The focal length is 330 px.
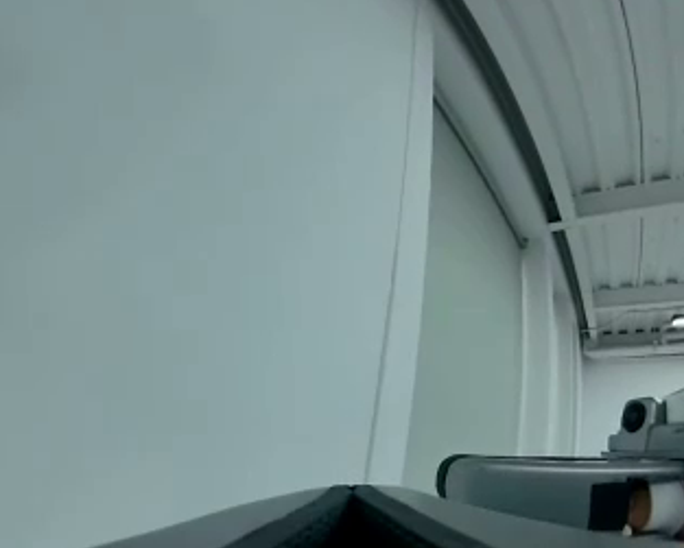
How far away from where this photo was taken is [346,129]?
20.12 inches

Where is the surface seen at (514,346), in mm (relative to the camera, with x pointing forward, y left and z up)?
(1703, -981, -388)

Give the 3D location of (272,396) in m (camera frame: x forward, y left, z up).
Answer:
(0.324, 0.074, -0.127)

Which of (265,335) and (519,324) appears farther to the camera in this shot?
(519,324)

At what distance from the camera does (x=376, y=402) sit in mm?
438

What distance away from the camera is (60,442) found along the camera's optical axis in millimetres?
178

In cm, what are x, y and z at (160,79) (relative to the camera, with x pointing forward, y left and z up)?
(29.8, 18.2, 20.4)

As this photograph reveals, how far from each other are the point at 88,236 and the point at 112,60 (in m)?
0.18

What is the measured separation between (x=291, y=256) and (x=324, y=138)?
0.647 feet

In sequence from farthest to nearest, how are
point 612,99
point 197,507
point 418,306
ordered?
point 612,99 > point 418,306 > point 197,507

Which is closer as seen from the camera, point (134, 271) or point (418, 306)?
point (134, 271)

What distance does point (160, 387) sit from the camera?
24.6 cm

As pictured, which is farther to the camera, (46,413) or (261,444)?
(261,444)

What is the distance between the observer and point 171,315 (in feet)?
0.88

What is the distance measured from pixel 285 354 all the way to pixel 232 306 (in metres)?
0.08

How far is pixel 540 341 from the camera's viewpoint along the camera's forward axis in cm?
179.1

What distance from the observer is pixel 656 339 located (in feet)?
10.96

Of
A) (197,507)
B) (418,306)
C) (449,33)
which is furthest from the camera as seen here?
(449,33)

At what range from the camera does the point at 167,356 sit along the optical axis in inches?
10.12

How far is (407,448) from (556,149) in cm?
171.1

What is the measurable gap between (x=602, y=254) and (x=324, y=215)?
3.14 m

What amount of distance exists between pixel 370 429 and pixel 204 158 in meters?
0.39

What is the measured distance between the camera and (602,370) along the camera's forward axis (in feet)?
12.01
